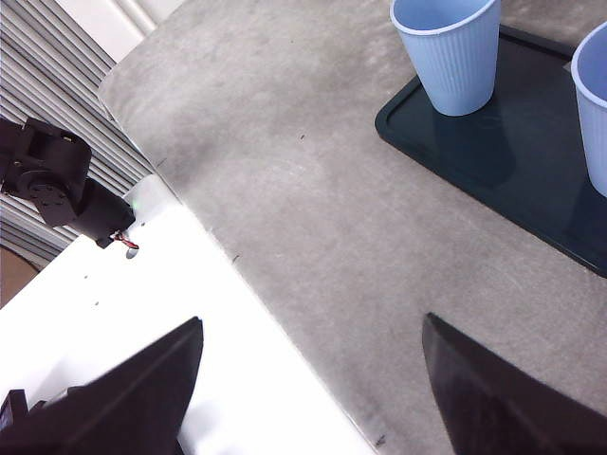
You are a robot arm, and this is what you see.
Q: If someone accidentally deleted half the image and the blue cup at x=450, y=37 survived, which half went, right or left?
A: Left.
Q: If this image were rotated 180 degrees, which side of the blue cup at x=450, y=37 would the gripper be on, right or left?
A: Right.
